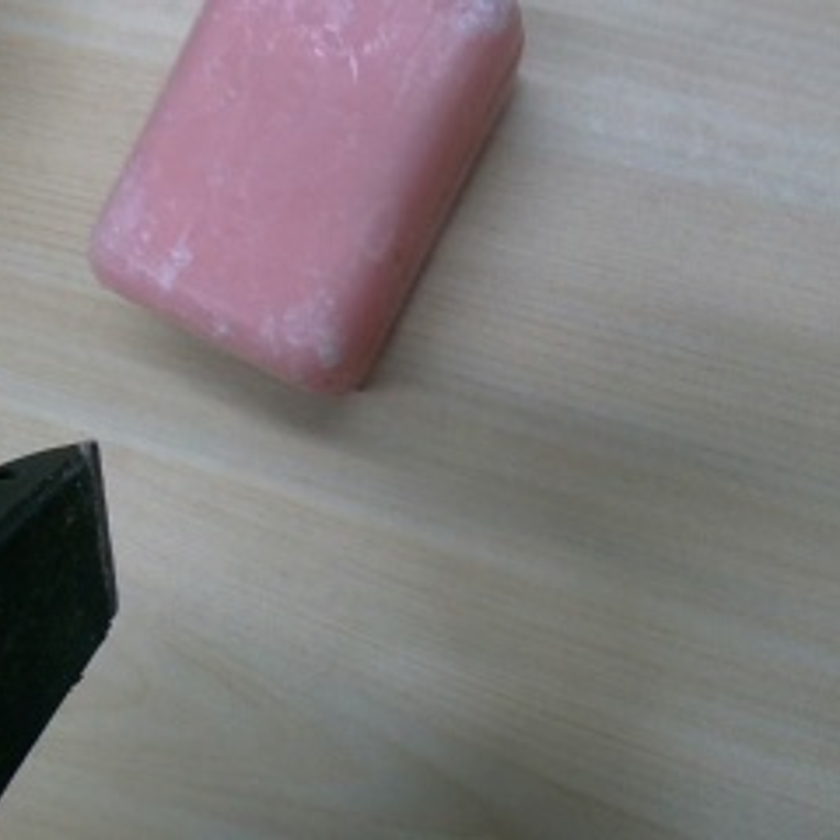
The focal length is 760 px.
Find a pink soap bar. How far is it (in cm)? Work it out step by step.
Position in the image: (334, 96)
Edge pixels: (172, 77), (444, 213)
Apparent size = √((444 − 172)² + (213 − 77)²) = 304 px
Actual size ≈ 5.3 cm
Distance = focal length × actual size ÷ apparent size = 760 × 5.3 ÷ 304 = 13.2 cm
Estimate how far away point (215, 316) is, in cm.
13.0
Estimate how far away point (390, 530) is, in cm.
15.2
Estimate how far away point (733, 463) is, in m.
0.141
